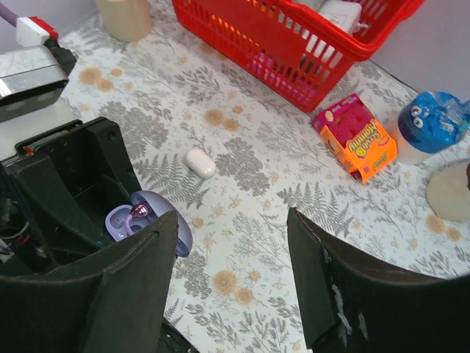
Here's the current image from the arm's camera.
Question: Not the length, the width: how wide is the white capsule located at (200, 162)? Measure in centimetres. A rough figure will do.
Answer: Roughly 4 centimetres

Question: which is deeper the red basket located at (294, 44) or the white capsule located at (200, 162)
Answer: The white capsule

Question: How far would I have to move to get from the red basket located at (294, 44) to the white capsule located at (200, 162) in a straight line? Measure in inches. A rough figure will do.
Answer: Roughly 10 inches

